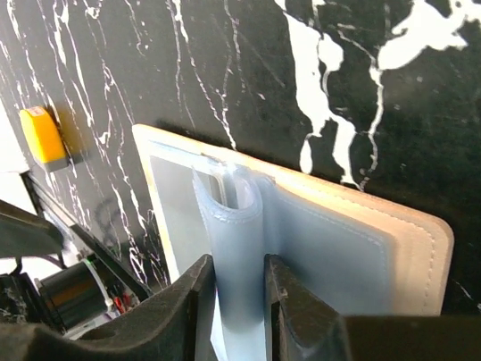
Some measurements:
Q1. Swiping the small yellow block at pixel (x=40, y=128) toward the gripper: left or right, from the camera's view?
1. right
2. left
A1. 1

Q2. If I add a logo on one half, which half keeps it off the small yellow block at pixel (x=40, y=128), left or right?
1. right
2. left
A2. 1

